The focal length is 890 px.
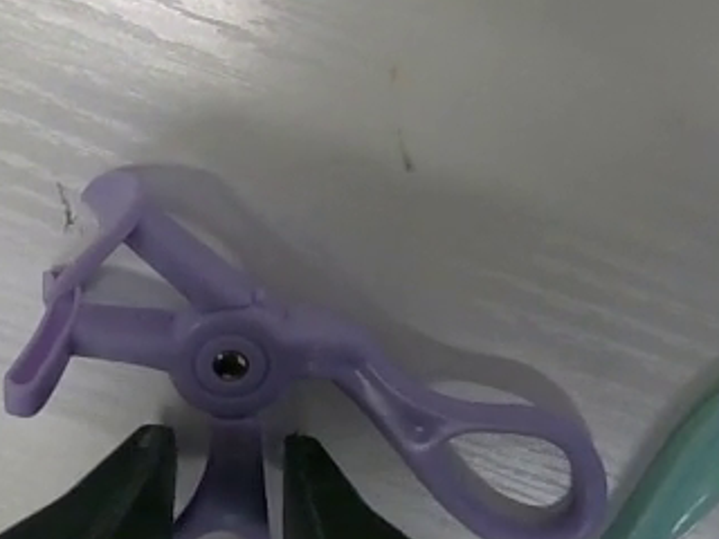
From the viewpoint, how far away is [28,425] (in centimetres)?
14.7

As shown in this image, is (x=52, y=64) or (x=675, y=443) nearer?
(x=52, y=64)

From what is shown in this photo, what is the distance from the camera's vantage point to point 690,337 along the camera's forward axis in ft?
0.470

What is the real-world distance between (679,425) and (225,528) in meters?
0.077

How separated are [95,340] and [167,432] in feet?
0.063

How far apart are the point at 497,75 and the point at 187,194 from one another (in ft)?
0.158

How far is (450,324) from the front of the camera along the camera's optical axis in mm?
142

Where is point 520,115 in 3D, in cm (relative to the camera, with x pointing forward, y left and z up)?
(13.1, -2.2, 2.2)

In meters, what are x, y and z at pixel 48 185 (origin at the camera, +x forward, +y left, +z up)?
(0.133, 0.048, 0.013)

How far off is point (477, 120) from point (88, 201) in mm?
59

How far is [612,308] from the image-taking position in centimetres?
14.1

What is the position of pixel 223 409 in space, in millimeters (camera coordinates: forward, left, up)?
(138, 22, -22)

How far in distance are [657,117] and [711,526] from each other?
7.2 centimetres

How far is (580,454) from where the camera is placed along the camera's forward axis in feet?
0.489

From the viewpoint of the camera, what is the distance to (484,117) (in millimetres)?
131

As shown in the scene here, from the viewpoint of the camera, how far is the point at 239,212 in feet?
0.444

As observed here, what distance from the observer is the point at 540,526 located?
154 mm

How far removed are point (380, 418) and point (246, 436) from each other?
0.023 m

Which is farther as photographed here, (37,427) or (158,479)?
(37,427)

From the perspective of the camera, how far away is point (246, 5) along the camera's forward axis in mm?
126
